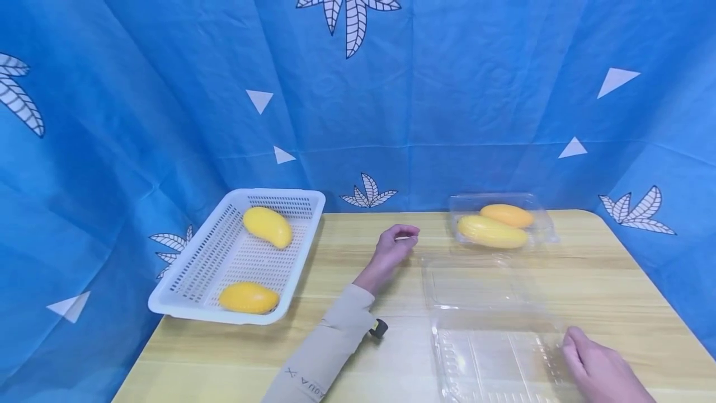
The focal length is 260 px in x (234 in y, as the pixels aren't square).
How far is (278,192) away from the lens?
0.69 metres

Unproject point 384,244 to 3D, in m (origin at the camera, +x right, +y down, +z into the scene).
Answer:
(0.041, 0.087, 0.488)

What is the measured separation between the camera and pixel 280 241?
2.168 feet

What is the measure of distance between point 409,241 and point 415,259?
0.12 metres

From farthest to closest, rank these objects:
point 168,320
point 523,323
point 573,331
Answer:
1. point 168,320
2. point 523,323
3. point 573,331

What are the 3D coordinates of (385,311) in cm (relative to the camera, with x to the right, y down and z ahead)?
(4.5, 24.0, 51.7)

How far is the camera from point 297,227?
0.68 m

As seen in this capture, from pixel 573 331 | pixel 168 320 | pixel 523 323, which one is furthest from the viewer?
pixel 168 320

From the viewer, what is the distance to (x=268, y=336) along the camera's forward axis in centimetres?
50.6

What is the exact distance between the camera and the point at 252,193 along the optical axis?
69.7cm

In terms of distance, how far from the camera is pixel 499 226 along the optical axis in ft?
1.96

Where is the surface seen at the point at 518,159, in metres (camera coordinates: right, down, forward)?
(0.339, -0.101, 0.572)

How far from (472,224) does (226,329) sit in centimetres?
56.6

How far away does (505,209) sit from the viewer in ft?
2.06

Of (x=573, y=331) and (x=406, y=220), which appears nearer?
(x=573, y=331)

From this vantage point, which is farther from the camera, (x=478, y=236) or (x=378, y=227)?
(x=378, y=227)

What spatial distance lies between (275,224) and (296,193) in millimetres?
103

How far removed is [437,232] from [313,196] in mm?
329

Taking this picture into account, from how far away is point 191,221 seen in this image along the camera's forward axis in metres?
0.68

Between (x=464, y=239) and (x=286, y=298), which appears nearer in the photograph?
(x=286, y=298)

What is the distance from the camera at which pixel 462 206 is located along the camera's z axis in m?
0.69

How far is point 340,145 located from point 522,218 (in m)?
0.46

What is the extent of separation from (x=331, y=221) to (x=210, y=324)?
0.36m
